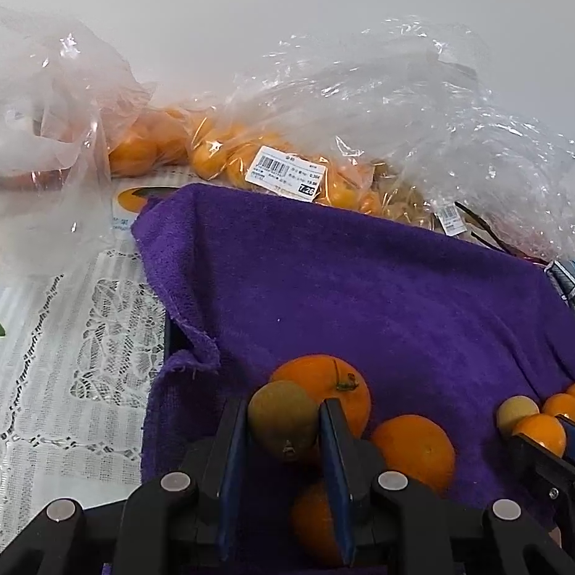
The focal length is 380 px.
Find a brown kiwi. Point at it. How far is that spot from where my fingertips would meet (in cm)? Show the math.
Where the fingertips would meet: at (281, 411), depth: about 13.1 cm
Brown kiwi: at (282, 414), depth: about 10.9 cm
Forward = object depth - fingertip depth = 10.9 - 13.1 = -2.2 cm
Right of the fingertips: about 0.1 cm
Down from the fingertips: about -0.5 cm
Total distance = sqrt(forward^2 + right^2 + down^2) = sqrt((-2.2)^2 + 0.1^2 + (-0.5)^2) = 2.3 cm
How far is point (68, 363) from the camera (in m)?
0.150
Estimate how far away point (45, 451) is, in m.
0.120
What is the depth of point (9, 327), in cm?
15.0
